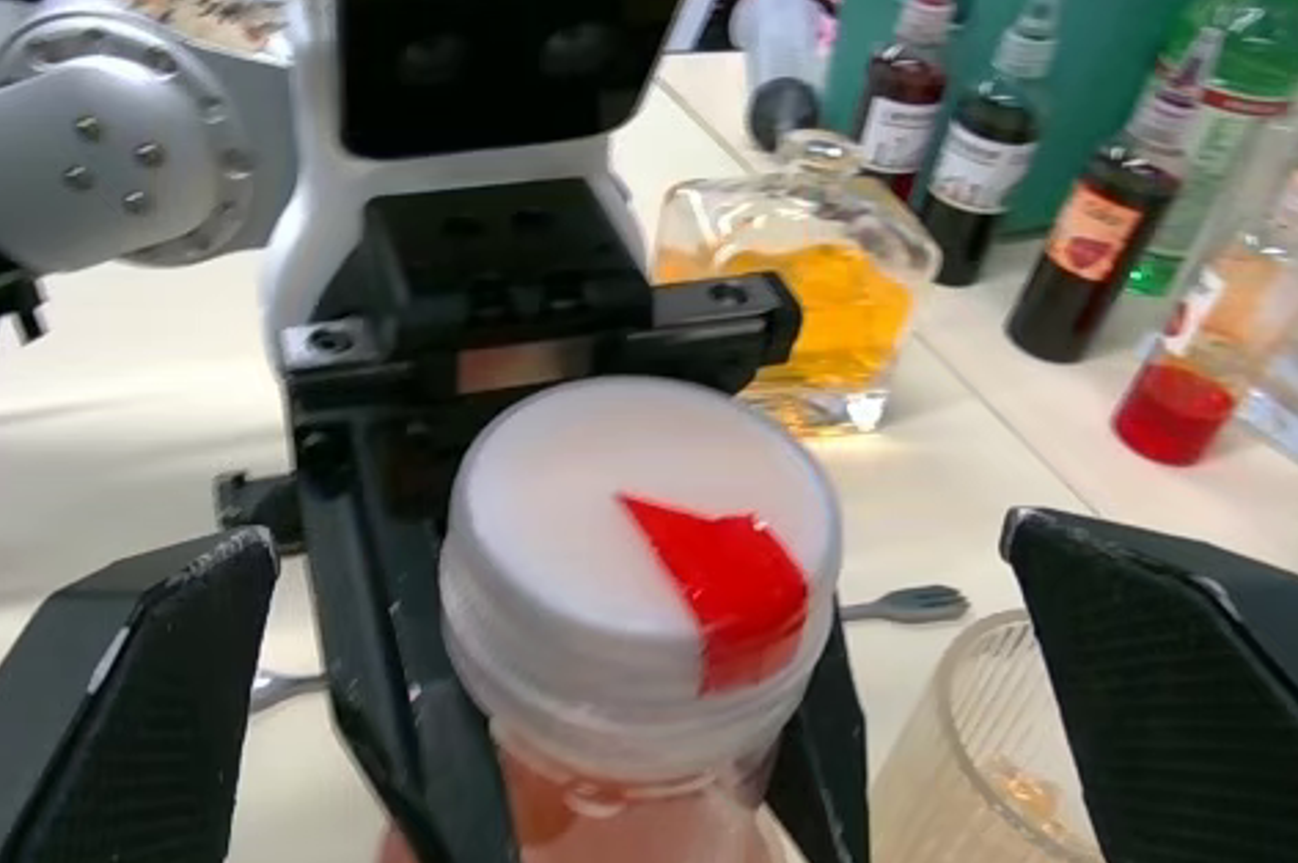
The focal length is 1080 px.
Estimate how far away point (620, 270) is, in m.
0.14
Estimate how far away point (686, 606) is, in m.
0.09
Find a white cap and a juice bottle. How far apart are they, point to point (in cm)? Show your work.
White cap: pixel (578, 644), depth ≈ 8.8 cm
Juice bottle: pixel (639, 556), depth ≈ 9.4 cm
Gap across the image ≈ 0.9 cm
Depth gap = 9.4 - 8.8 = 0.6 cm
Distance = √(gap across the image² + depth gap²) = √(0.9² + 0.6²) = 1.1 cm
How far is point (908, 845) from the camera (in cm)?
23.8
